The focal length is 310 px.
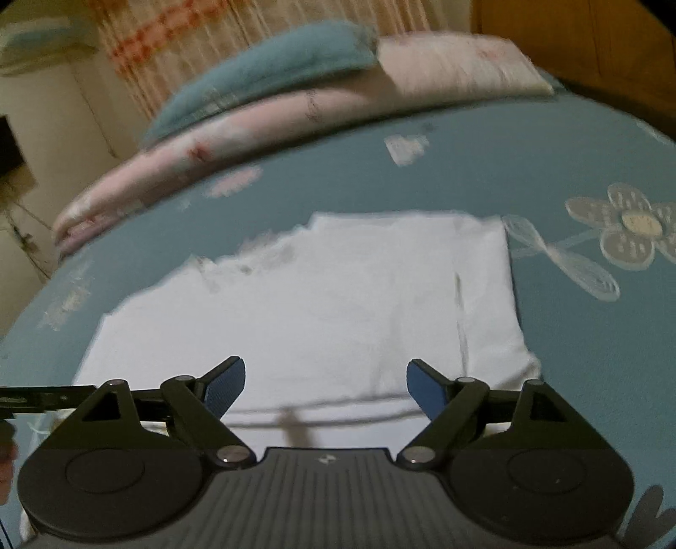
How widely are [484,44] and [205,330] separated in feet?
2.810

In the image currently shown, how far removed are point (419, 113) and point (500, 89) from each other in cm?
20.7

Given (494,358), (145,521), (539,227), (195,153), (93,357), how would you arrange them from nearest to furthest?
(145,521) < (494,358) < (539,227) < (93,357) < (195,153)

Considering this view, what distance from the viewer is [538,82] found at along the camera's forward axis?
0.484 metres

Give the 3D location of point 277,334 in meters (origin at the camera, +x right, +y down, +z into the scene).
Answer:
(-0.035, 0.031, 0.223)

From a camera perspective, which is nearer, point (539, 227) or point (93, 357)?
point (539, 227)

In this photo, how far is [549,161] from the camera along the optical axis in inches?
11.66

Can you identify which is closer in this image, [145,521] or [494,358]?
[145,521]

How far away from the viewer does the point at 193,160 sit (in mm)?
732

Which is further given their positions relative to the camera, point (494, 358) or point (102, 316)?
point (102, 316)

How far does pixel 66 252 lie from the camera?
1.006 meters

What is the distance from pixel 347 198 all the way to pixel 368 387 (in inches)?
10.62

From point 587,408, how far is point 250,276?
29.4cm

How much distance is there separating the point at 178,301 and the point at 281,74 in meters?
0.574

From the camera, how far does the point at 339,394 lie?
0.534 ft

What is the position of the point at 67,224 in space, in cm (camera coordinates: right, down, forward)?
(-106.8, -27.6, 95.0)

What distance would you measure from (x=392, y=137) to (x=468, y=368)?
1.596ft

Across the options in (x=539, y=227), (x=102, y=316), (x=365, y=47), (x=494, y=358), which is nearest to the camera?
(x=494, y=358)

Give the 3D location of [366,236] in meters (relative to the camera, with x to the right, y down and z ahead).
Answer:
(0.036, -0.050, 0.284)

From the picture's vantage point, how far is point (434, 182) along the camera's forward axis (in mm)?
336

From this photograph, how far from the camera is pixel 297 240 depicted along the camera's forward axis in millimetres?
316

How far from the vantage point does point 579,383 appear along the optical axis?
0.124 m

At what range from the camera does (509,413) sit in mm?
79
